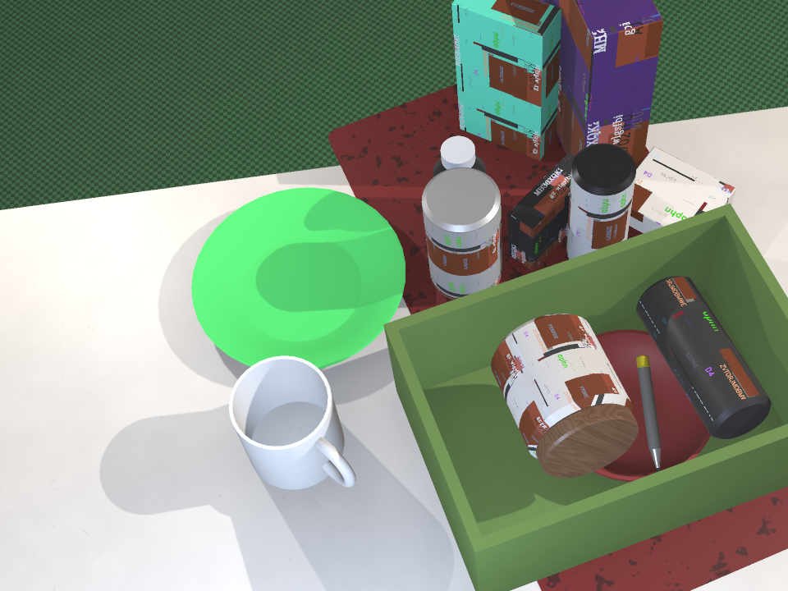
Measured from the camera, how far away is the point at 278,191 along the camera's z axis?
46.48 inches

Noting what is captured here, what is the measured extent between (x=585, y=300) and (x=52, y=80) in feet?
5.874

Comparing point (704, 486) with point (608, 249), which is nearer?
point (704, 486)

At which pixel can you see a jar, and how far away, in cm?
(564, 395), 93.3 cm

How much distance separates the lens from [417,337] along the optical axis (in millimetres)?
1006

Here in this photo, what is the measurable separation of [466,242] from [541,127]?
0.178m

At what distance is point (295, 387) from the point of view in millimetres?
1066

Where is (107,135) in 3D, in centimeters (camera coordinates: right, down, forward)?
(-56.6, -31.8, 247.3)

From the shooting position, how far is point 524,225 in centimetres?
108.6

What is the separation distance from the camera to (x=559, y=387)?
0.938 metres

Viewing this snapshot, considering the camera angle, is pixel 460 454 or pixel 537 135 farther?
pixel 537 135

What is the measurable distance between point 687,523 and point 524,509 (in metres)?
0.131

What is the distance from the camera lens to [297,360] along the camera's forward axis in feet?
3.345

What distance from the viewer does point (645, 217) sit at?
1.127 metres

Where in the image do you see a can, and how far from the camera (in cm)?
[703, 358], 97.7 cm

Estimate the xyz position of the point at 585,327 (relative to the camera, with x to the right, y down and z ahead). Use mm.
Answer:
(151, 25, 984)

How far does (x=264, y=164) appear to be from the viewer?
94.57 inches

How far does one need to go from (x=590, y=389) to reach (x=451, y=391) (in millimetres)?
179

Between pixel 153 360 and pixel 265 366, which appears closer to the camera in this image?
pixel 265 366
